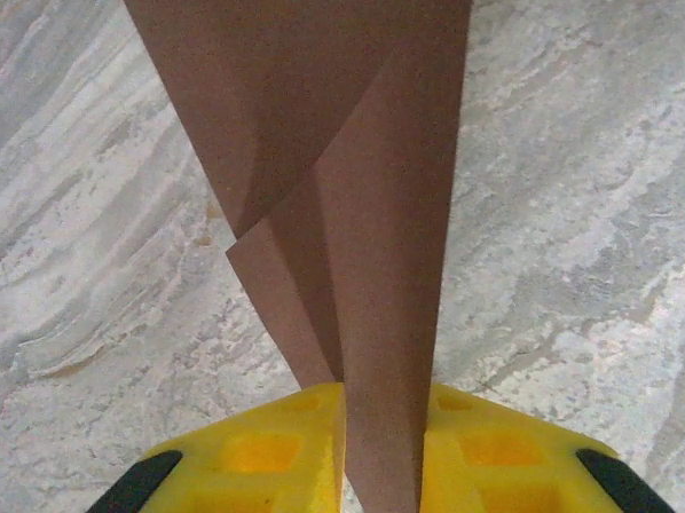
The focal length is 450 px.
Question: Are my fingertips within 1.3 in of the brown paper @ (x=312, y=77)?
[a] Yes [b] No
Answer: [b]

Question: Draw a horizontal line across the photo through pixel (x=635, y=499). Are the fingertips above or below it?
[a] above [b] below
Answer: [a]

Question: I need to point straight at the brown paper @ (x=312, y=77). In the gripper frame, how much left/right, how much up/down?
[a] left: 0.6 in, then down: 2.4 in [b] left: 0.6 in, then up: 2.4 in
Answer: [b]

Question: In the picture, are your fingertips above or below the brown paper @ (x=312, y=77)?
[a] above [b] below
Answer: [b]

